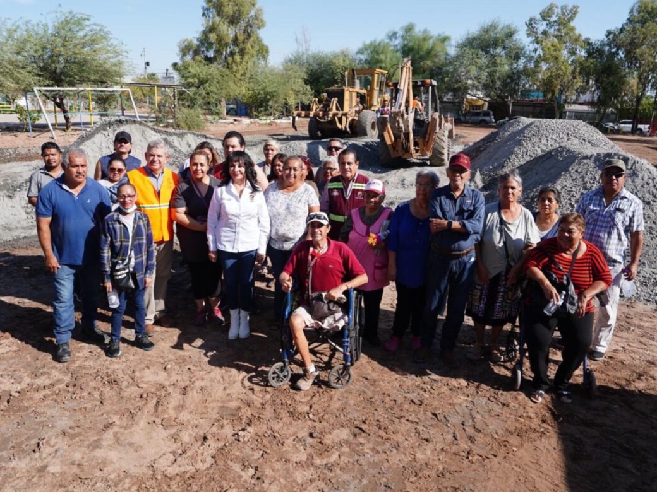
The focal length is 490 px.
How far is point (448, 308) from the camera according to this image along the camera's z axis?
4.32m

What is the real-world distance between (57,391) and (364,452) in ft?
8.09

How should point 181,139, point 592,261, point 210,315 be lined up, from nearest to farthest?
point 592,261, point 210,315, point 181,139

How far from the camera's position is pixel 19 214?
9.21 m

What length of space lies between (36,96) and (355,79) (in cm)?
1220

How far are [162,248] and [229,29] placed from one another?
41.3 meters

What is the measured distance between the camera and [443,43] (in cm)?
4810

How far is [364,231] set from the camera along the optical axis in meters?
4.38

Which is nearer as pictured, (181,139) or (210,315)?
(210,315)

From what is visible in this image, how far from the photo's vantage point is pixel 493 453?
3.35 metres

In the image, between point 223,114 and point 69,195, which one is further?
point 223,114

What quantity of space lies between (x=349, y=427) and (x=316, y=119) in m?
18.2

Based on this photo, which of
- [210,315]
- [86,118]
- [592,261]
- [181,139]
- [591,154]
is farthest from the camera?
[86,118]

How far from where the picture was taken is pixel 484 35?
43.1 m

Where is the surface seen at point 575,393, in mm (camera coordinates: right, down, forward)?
(2032, 1220, 4031)

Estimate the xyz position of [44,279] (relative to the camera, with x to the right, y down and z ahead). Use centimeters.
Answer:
(-367, 43, 637)

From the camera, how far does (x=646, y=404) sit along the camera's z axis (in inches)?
155

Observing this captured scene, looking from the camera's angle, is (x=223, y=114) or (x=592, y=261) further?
(x=223, y=114)

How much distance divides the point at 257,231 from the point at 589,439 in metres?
3.12

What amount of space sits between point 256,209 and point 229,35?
41.1m

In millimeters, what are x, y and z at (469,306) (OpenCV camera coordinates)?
(1279, 555, 4459)

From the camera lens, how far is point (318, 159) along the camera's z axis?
16019 mm

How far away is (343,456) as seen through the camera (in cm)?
326
